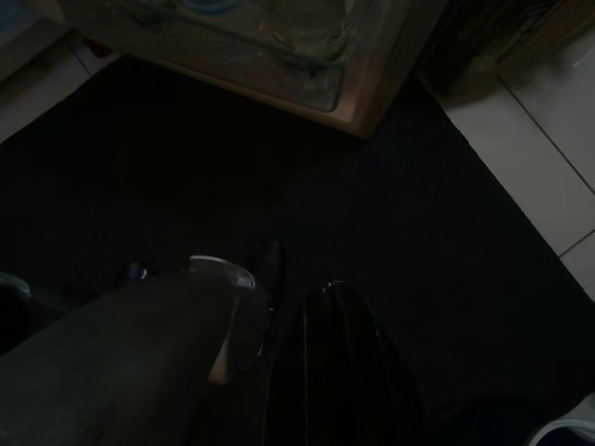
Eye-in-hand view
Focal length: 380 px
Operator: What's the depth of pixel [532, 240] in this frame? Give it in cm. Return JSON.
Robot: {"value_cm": 61.0}
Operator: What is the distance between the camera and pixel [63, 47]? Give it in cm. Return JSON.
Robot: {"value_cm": 63.2}
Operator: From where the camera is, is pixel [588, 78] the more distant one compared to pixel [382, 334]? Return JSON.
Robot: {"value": true}
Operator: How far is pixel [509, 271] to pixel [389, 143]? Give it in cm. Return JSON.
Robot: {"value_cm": 28.7}
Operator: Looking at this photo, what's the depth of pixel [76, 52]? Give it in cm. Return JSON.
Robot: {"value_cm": 63.6}
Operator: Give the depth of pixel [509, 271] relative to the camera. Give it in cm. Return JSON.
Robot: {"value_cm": 60.6}
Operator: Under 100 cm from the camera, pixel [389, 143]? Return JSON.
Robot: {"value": true}
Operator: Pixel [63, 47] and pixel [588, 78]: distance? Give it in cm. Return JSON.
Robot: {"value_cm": 88.6}
